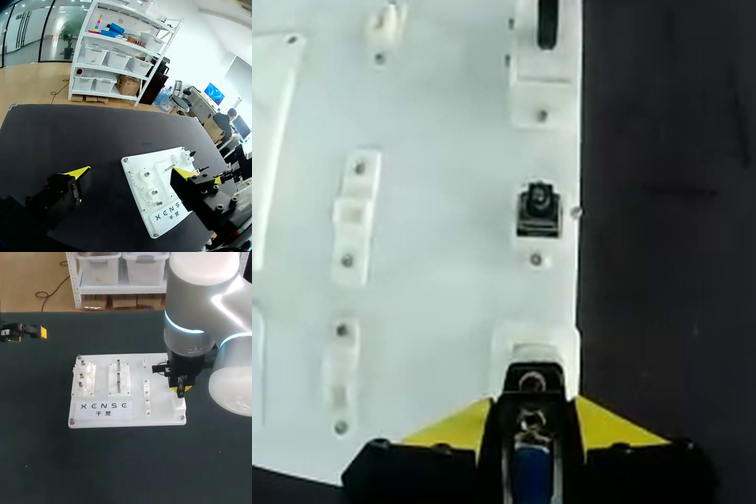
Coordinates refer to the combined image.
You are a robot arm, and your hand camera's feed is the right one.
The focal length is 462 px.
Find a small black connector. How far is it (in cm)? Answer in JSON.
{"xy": [537, 207], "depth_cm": 16.8}
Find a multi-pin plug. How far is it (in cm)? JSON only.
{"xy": [529, 468], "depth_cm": 8.9}
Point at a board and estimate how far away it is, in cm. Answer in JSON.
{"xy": [450, 166], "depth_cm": 19.0}
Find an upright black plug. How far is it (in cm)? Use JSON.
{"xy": [550, 16], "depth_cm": 16.0}
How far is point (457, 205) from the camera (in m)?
0.19
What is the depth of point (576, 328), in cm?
18.6
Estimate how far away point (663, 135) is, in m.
0.21
